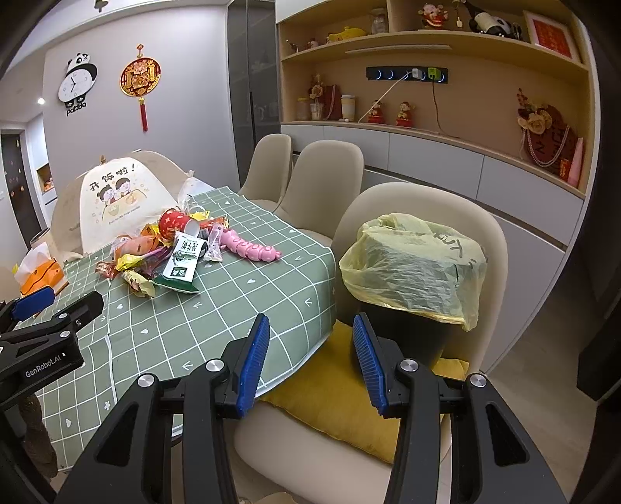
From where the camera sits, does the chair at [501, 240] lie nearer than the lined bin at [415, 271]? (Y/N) N
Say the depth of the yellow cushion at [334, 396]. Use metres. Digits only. 0.424
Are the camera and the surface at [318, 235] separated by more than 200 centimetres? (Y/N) N
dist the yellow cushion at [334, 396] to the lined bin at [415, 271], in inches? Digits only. 12.3
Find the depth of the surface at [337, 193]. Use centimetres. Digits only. 101.2
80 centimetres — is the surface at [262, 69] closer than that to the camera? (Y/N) N
